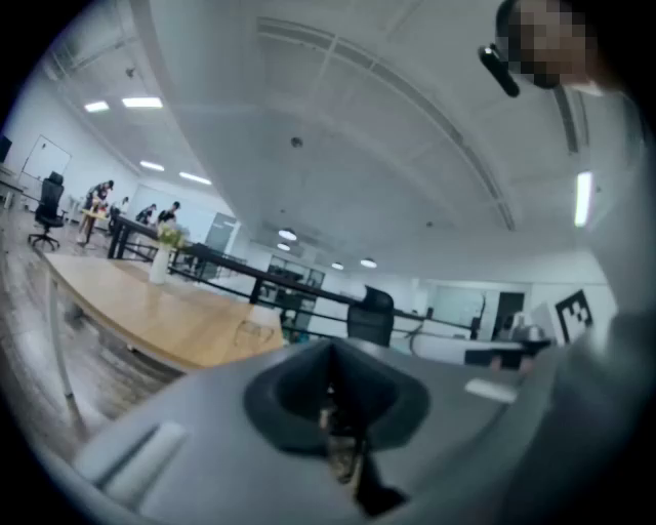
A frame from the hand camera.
> please estimate depth for the spot at pixel (405, 201)
around 3.35 m
> From where this photo was taken, how far away is the spot at pixel (372, 218)?
around 4.31 m
> how far is it the spot at pixel (310, 119) to the spot at pixel (378, 297)
around 2.95 m
> Which has the larger depth value, the spot at pixel (378, 297) or the spot at pixel (419, 183)?
the spot at pixel (419, 183)
> How long would a straight line from the spot at pixel (405, 201) to the spot at pixel (372, 218) be?
around 1.14 m
> What's the range from the camera to the spot at pixel (276, 229)?
around 6.31 m
> Of the spot at pixel (310, 119) and the spot at pixel (413, 258), which is a longer way from the camera?
the spot at pixel (413, 258)
